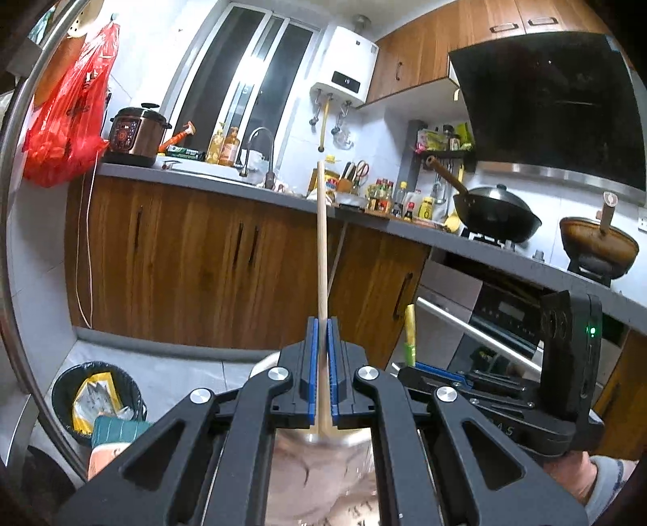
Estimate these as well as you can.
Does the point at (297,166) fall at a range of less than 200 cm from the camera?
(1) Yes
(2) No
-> 1
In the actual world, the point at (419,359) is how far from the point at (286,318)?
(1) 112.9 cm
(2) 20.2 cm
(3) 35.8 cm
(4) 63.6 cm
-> 4
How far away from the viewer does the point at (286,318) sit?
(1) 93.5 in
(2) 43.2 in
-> 2
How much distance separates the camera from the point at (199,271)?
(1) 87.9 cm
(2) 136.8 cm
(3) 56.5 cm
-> 1
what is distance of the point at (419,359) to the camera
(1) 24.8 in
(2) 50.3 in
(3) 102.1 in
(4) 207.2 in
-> 1
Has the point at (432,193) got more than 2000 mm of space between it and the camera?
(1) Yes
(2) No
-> 2
